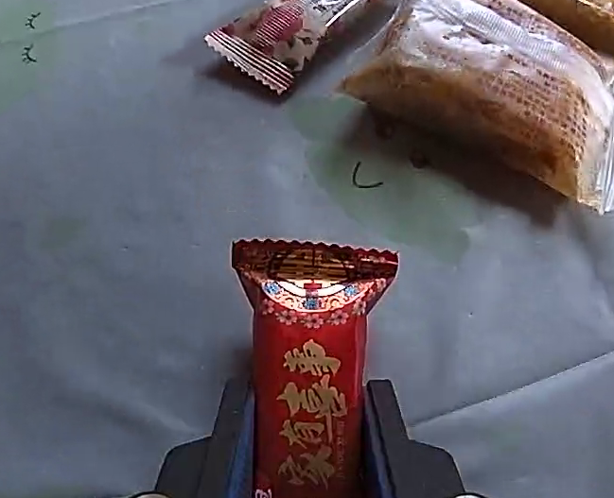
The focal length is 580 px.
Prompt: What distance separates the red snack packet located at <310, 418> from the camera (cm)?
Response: 10.4

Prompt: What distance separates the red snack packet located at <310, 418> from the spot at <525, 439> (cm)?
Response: 5.4

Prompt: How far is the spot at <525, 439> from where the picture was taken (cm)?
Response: 12.2

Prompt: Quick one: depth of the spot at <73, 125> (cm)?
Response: 17.1

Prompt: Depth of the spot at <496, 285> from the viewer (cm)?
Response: 14.3

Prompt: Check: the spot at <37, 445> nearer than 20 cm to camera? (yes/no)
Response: yes

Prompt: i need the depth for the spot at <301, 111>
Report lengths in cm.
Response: 17.2

